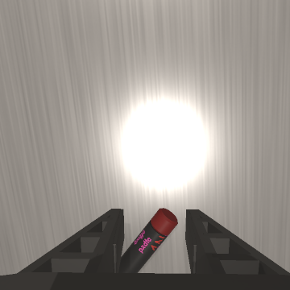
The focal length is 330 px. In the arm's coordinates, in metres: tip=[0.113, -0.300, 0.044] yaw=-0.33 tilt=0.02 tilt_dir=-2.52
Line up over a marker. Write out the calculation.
Marker: pixel (147, 241)
Spot straight below the gripper: (155, 198)
Error right in the picture ≈ -0.003 m
Error up in the picture ≈ -0.018 m
Picture right, in the arm's axes = (cos(yaw), sin(yaw)) = (cos(-0.33), sin(-0.33)) = (0.946, -0.324)
Picture up, in the arm's axes = (-sin(yaw), cos(yaw)) = (0.324, 0.946)
Move = error right · picture right + error up · picture up = -0.003 · (0.946, -0.324) + (-0.018) · (0.324, 0.946) = (-0.009, -0.016) m
Goal = tip + move = (0.113, -0.300) + (-0.009, -0.016) = (0.104, -0.316) m
Distance to move = √((-0.009)² + (-0.016)²) = 0.018 m
Lined up before moving (within 0.02 m)? 0.018 < 0.02, so yes
